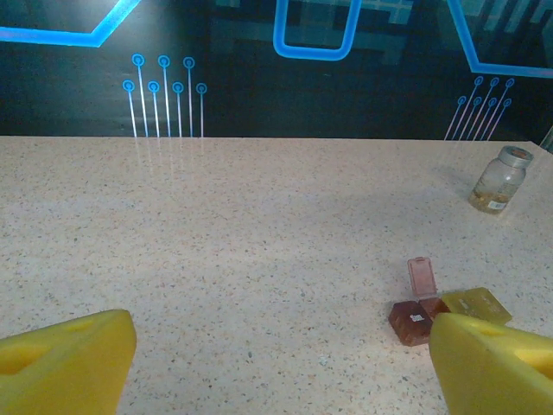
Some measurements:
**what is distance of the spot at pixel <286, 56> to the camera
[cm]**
I'd estimate 53.9 cm.

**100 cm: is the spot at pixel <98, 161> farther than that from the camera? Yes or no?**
No.

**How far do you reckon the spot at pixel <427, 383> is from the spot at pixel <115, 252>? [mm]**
332 mm or so.

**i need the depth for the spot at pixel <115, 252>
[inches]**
14.3 in from the camera.

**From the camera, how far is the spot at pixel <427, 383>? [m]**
Roughly 0.289 m.

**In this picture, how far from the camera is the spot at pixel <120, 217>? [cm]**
40.8 cm or so.

